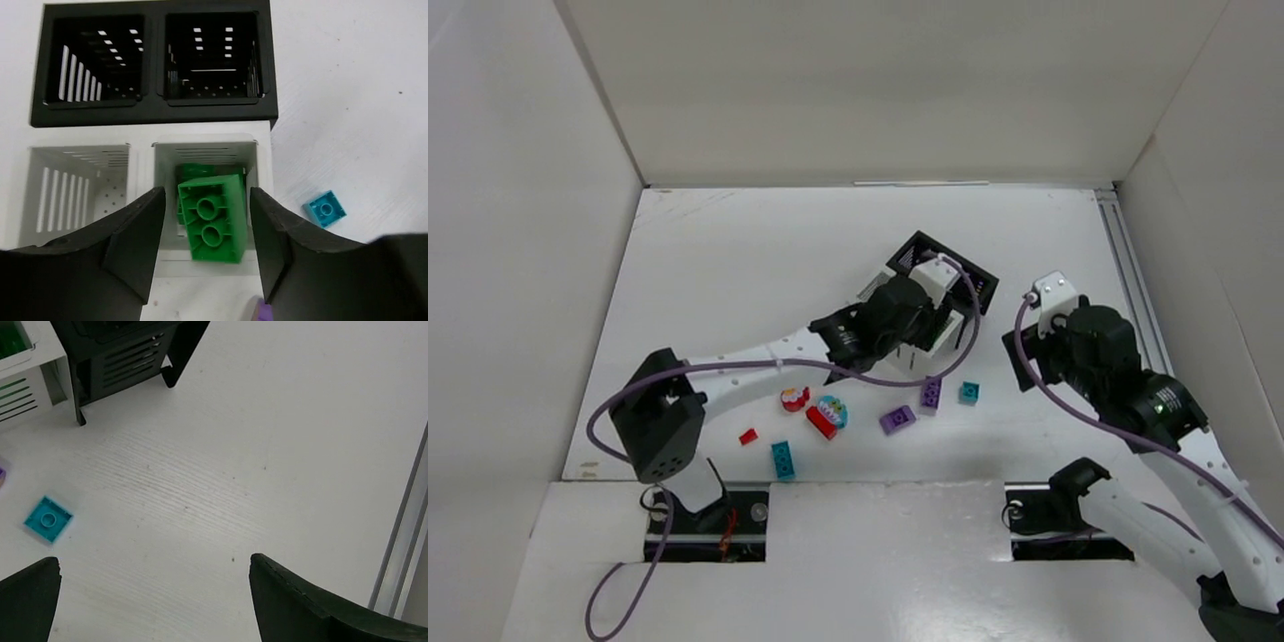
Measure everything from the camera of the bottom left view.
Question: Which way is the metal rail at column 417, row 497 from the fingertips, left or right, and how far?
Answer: About 31.5 cm right.

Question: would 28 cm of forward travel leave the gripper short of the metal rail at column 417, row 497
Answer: no

